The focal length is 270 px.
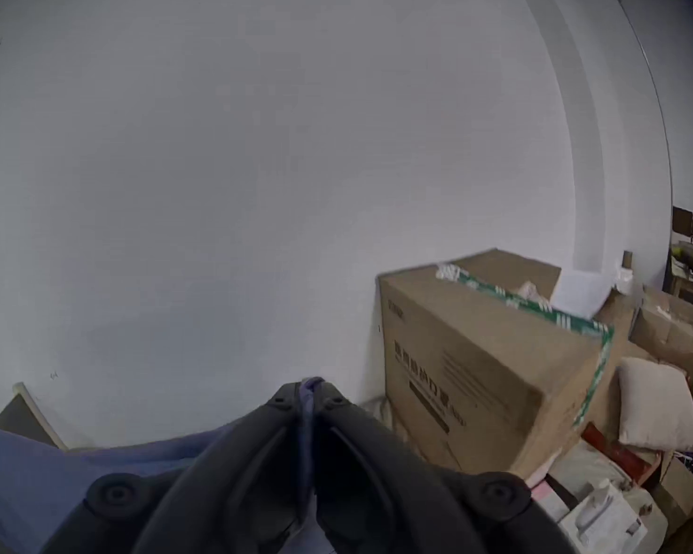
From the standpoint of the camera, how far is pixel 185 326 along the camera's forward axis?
67.4 cm

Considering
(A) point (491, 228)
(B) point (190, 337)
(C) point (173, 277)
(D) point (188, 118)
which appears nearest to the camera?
(D) point (188, 118)

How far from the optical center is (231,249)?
667mm

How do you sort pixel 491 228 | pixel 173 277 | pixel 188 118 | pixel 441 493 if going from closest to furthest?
pixel 441 493, pixel 188 118, pixel 173 277, pixel 491 228

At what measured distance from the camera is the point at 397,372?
0.852m

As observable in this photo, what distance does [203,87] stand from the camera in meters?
0.514

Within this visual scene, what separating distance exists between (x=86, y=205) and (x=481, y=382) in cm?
105.4

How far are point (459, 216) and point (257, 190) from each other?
2.228 feet

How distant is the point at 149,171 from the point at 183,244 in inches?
8.75

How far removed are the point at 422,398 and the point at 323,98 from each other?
2.873 feet

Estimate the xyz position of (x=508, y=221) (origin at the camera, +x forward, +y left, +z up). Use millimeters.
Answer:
(995, -693, 230)

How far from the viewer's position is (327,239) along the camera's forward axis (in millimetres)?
753

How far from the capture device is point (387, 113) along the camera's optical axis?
2.306ft

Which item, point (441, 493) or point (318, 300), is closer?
point (441, 493)

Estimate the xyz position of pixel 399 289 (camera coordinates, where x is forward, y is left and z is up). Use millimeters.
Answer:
(751, -150, -34)

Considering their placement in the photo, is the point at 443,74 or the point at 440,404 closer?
the point at 440,404

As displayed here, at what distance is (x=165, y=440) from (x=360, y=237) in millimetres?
1044

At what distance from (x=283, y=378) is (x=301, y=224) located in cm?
50.2

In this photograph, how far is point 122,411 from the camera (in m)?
0.654

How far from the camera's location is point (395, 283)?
79.1 centimetres

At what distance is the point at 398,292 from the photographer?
2.460ft

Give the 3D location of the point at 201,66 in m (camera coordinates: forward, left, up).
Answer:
(0.492, 0.359, 0.568)

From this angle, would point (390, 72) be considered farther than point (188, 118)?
Yes
